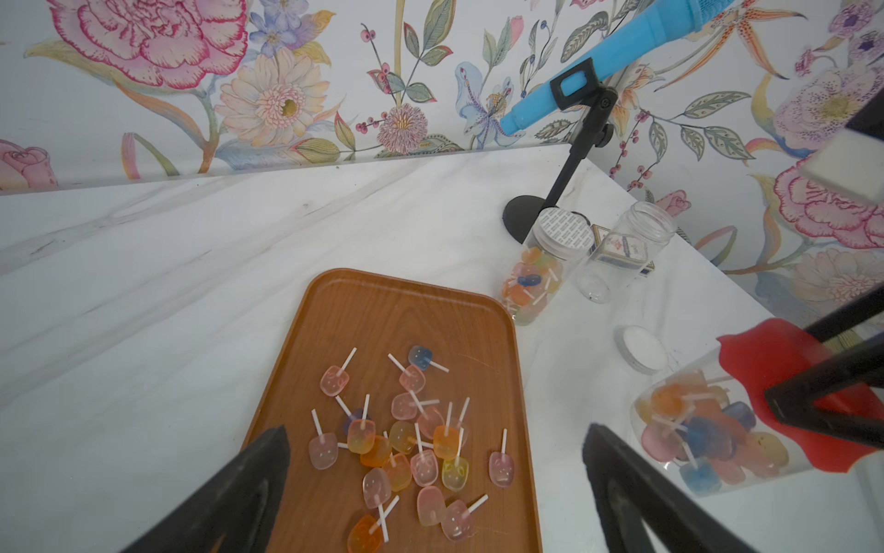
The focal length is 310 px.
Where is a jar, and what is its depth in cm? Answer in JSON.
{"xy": [557, 244], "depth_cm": 27.2}
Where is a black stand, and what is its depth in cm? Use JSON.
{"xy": [596, 97], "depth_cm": 35.9}
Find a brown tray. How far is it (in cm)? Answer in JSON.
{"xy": [379, 314], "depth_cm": 32.1}
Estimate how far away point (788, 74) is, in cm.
47.2
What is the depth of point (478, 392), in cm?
29.4
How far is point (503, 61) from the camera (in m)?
0.534
